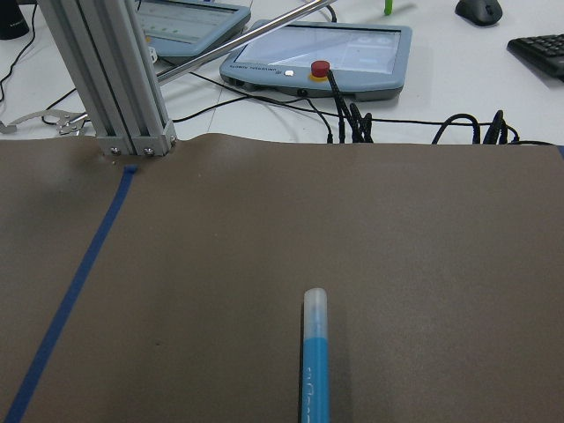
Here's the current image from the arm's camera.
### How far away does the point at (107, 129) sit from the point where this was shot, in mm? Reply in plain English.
Along the camera's viewing axis, the point at (107, 129) is 380 millimetres out.

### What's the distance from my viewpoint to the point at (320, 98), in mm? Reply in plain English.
The z-distance from the camera to the point at (320, 98) is 641 millimetres.

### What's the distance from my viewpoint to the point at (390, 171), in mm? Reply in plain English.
The distance between the lens and the point at (390, 171) is 370 millimetres.

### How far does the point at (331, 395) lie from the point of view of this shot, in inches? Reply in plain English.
Seen from the camera, the point at (331, 395) lies at a depth of 9.5 inches.

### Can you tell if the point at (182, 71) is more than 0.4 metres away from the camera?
Yes

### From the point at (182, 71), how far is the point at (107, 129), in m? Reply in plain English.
The real-world distance between the point at (182, 71) and the point at (107, 129) is approximately 0.310 metres.

